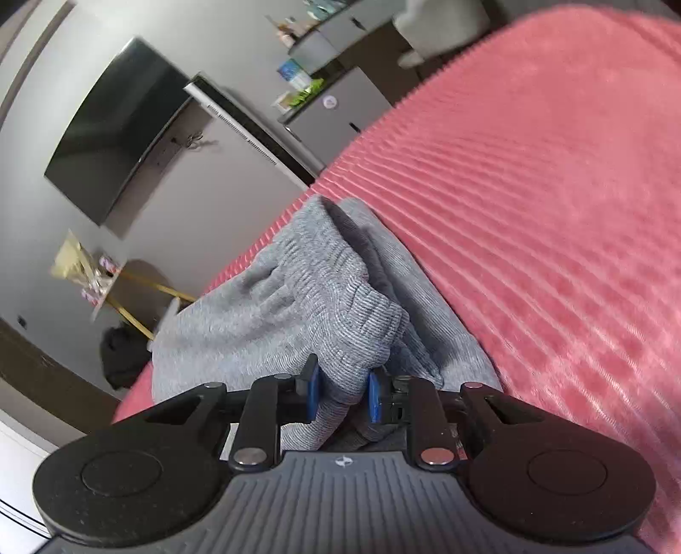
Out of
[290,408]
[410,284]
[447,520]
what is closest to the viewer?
[447,520]

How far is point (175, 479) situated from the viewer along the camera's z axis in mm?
46

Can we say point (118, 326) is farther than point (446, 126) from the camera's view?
Yes

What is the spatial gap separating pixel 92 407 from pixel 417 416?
3007 mm

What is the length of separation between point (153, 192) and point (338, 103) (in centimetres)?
111.7

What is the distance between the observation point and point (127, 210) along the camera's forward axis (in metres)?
1.461

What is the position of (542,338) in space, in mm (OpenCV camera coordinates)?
(100, 23, 141)

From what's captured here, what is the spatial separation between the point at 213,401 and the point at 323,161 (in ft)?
4.183

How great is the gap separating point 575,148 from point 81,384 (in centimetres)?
308.7

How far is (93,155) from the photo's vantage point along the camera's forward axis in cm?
115.7

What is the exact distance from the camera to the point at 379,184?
0.332 meters

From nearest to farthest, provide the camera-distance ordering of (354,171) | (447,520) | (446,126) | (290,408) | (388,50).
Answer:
(447,520) < (290,408) < (446,126) < (354,171) < (388,50)

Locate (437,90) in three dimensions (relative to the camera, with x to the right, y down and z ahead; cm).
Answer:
(12.7, -29.0, 37.6)

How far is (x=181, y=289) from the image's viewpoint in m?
1.797

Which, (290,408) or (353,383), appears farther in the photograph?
(353,383)

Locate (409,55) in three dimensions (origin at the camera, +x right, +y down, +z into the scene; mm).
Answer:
(251, -980, 1029)

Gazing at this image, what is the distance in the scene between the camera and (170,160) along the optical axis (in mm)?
1408

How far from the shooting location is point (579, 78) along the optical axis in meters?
0.203

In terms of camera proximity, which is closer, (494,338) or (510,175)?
(494,338)

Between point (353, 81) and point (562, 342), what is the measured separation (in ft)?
4.149

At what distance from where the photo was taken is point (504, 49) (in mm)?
315

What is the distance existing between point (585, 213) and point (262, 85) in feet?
5.085

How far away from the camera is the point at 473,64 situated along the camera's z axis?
0.348 meters
